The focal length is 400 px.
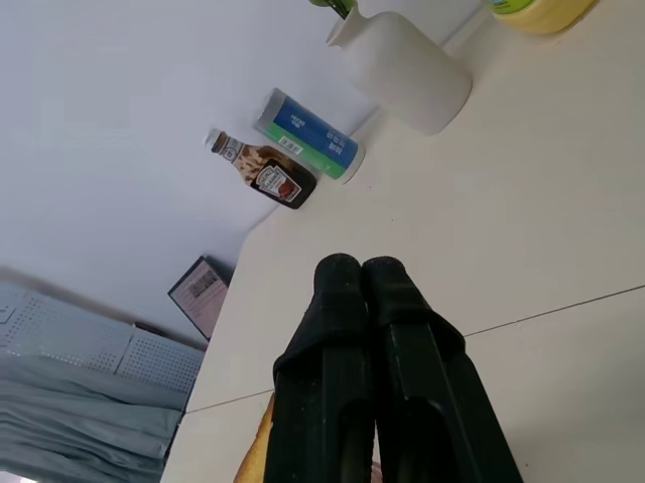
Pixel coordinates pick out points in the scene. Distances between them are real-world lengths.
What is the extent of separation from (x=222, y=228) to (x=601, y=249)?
2.676 feet

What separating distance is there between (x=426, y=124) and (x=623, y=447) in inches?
12.58

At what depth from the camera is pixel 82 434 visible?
1.251m

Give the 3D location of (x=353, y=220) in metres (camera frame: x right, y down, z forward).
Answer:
(0.044, -0.026, 0.488)

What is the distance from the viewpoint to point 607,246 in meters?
0.209

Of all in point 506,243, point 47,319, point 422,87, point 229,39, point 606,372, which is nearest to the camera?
point 606,372

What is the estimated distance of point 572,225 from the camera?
9.11 inches

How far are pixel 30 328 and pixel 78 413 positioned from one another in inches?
13.30

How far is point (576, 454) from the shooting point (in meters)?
0.177

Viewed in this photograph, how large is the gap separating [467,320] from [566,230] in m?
0.082

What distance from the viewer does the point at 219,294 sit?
43.31 inches

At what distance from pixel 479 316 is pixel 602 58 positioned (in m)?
0.200

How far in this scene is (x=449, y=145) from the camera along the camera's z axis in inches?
15.17

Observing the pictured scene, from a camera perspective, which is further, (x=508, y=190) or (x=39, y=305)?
(x=39, y=305)

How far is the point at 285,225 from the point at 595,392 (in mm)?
569

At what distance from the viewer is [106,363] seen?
4.661ft

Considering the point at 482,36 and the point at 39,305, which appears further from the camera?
the point at 39,305

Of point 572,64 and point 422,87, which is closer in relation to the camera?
point 572,64

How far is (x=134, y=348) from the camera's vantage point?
59.25 inches

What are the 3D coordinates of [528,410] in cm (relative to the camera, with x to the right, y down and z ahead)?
(10.9, 8.7, 20.4)

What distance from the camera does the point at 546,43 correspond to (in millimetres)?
331

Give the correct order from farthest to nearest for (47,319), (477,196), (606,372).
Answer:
1. (47,319)
2. (477,196)
3. (606,372)

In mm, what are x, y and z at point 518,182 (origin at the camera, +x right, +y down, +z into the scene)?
(145, -43, 285)
